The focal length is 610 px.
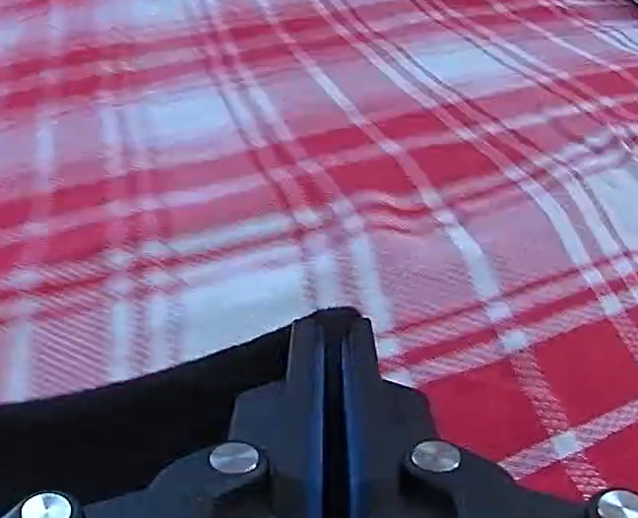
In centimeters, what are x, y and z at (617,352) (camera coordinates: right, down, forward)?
(9.4, 3.2, 17.4)

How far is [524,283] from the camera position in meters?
0.202

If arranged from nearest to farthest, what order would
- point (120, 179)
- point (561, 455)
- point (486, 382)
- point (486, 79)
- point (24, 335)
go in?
point (561, 455), point (486, 382), point (24, 335), point (120, 179), point (486, 79)

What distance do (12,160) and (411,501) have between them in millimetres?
300

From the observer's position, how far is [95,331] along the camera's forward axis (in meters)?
0.204

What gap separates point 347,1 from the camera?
427 mm

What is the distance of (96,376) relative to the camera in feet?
0.623

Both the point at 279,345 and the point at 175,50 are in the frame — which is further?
the point at 175,50

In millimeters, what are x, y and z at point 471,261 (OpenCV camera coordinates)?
(54, 2, 213)

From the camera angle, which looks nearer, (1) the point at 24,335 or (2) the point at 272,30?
(1) the point at 24,335

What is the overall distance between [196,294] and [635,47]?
340 mm

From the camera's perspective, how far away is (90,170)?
290 mm

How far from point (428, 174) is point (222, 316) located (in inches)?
4.36

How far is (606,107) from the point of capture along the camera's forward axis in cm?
28.8

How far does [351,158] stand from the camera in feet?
0.904

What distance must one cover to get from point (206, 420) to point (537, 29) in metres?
0.350

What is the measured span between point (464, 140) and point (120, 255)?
16.5 centimetres

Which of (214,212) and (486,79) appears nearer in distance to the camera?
(214,212)

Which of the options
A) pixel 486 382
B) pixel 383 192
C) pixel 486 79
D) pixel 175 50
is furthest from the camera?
pixel 175 50

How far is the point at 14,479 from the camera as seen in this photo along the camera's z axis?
15.7 centimetres

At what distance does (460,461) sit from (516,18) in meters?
0.398

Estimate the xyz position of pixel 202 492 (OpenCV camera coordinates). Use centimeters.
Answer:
(-1.5, 3.1, 7.5)

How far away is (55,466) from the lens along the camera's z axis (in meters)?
0.160
